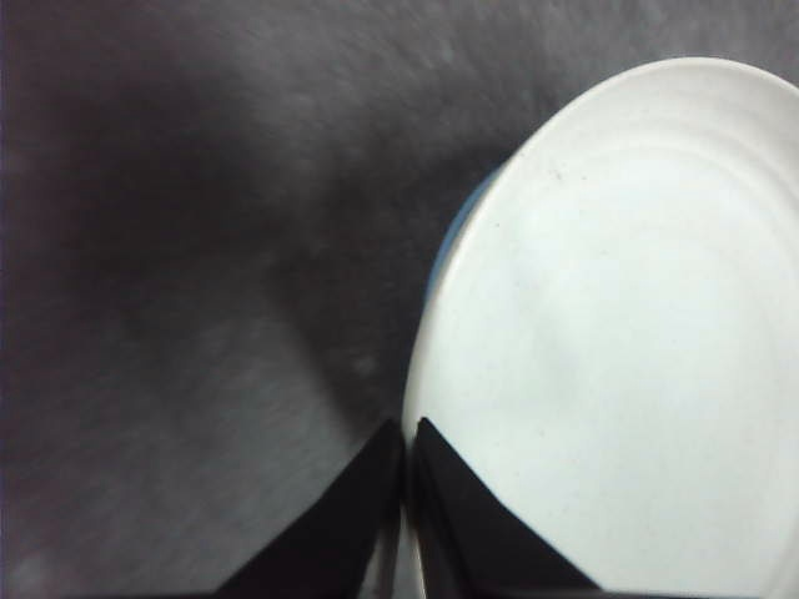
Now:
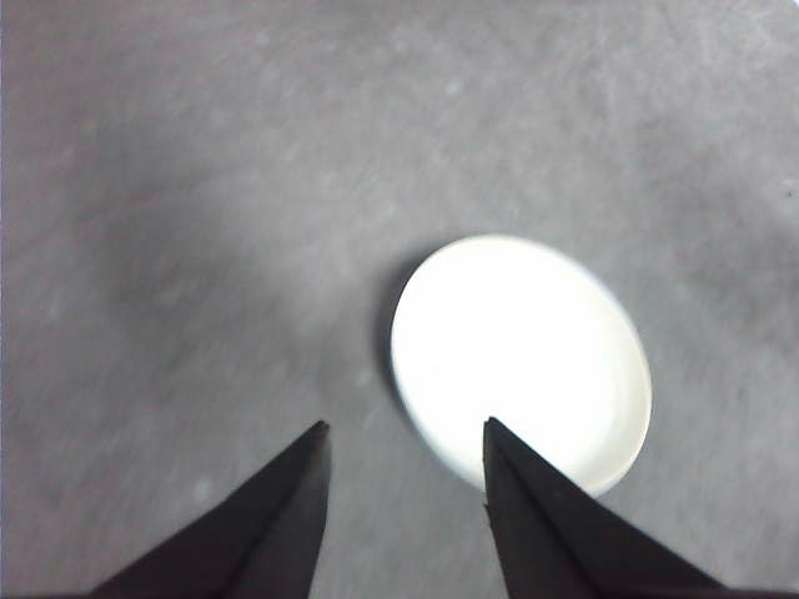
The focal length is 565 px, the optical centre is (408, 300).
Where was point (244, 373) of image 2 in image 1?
[144, 340]
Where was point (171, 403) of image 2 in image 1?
out of view
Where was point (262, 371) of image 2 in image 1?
[181, 338]
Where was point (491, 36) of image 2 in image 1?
out of view
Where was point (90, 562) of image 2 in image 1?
out of view
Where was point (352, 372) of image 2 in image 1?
[346, 352]
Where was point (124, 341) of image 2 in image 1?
out of view
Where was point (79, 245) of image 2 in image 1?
out of view
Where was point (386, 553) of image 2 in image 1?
out of view
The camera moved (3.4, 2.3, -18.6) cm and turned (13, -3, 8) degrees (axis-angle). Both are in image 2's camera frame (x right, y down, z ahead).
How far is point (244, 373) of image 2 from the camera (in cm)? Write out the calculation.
In image 1: (144, 340)
Lens distortion: small
With the camera's turn undone = (144, 340) rotated by (-13, 3, -8) degrees = (184, 507)
Shift in y = 507 - 373 = 134 px
Pixels from centre = 507 - 300 = 207 px
Depth = (focal length · move down - pixels from centre · move ahead) / shift = (565 · 2.3 - 207 · (-18.6)) / 134 = (1299.5 - (-3850.2)) / 134 = 5149.7 / 134 = 38.4 cm
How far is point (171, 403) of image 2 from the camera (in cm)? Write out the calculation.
In image 1: out of view, so can't triangulate
Estimated depth ≈ 36.6 cm
